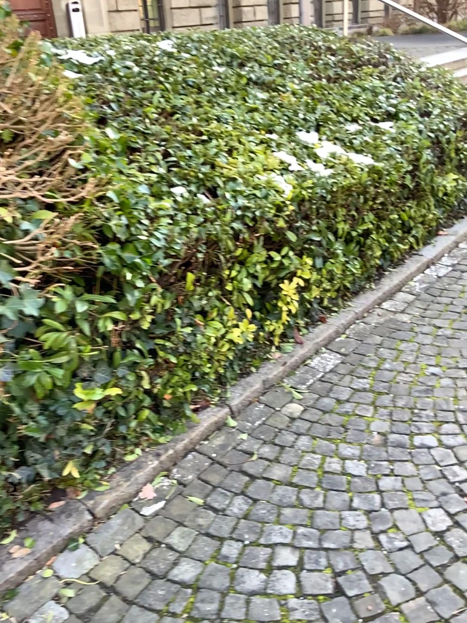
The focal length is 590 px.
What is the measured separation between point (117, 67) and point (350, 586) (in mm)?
2709

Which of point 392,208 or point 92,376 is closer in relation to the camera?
point 92,376

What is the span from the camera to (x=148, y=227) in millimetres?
2366

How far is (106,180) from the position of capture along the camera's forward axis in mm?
2176

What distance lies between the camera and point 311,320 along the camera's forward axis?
3324 mm

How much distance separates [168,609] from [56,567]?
1.37 ft

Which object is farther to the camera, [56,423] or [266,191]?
[266,191]

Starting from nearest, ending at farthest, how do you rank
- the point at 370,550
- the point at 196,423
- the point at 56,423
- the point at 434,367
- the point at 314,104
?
the point at 370,550, the point at 56,423, the point at 196,423, the point at 434,367, the point at 314,104

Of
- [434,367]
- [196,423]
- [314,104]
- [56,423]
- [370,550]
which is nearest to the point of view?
[370,550]

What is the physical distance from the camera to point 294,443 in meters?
2.44

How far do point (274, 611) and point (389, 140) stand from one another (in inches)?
119

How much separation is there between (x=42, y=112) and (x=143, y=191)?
483mm

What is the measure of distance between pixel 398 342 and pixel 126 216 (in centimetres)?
163

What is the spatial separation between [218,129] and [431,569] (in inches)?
88.7

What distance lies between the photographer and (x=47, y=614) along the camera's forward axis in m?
1.77

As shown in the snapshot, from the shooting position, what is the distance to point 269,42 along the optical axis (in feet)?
14.8

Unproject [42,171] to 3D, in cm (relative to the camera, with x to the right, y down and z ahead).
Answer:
(-68, -50, 210)

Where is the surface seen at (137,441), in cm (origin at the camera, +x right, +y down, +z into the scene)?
(-39, 52, 238)

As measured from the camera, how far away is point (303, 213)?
3.16 meters

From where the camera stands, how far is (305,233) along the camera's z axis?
319cm

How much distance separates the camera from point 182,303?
2.52 m

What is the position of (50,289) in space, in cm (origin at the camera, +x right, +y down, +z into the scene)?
(-65, -8, 209)

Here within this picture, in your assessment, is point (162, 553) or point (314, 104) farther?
point (314, 104)
